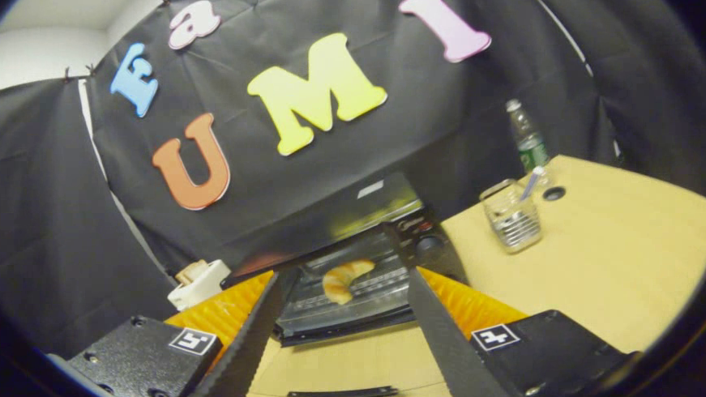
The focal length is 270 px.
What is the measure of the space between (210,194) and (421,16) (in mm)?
937

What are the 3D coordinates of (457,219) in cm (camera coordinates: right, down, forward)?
(27.2, 6.8, 64.0)

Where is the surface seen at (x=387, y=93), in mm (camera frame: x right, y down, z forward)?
(100, -327, 663)

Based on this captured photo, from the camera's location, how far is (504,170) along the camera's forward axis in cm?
66.7

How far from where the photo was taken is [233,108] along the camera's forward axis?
2.312 ft

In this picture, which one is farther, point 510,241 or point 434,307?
point 510,241

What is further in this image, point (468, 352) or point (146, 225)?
point (146, 225)

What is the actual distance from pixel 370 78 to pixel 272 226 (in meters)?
0.580

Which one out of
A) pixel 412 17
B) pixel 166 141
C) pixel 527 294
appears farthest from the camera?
pixel 166 141

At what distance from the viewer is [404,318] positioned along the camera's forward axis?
1.160ft

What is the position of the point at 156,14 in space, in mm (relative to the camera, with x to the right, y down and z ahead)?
(-864, -885, 596)

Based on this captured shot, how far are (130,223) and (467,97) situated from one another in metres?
1.340

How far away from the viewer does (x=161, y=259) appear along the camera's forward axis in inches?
33.38

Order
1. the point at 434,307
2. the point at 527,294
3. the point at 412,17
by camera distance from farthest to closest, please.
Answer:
the point at 412,17 > the point at 527,294 > the point at 434,307

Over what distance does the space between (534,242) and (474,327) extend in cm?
40.0

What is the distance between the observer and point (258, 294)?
0.124 m

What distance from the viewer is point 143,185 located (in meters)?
0.781

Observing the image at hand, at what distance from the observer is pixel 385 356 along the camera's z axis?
309 mm

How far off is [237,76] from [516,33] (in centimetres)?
92.3

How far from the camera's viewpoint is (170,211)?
2.617ft

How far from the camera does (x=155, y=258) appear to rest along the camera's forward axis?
82.3 cm

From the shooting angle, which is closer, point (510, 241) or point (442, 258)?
point (442, 258)

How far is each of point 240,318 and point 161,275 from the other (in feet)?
3.296
